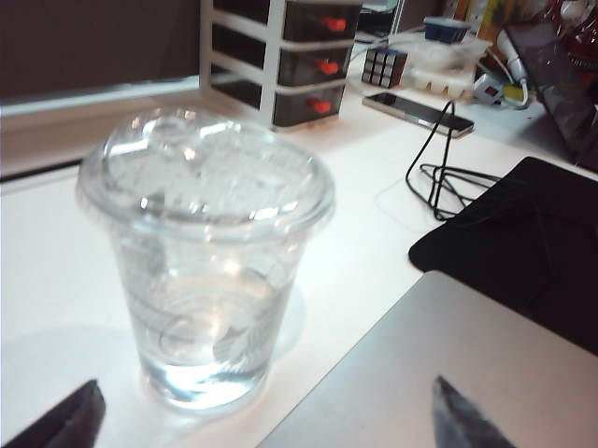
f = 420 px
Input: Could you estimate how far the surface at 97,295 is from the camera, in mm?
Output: The surface at 97,295 sits about 256 millimetres away.
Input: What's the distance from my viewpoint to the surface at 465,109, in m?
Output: About 0.734 metres.
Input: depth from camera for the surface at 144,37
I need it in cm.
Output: That's 49.9 centimetres.
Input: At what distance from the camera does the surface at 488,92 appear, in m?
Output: Looks like 0.767 metres.
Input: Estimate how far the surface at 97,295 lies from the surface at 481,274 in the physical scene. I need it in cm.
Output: It comes to 27.0 centimetres.
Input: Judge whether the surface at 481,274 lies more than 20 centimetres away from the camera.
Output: Yes
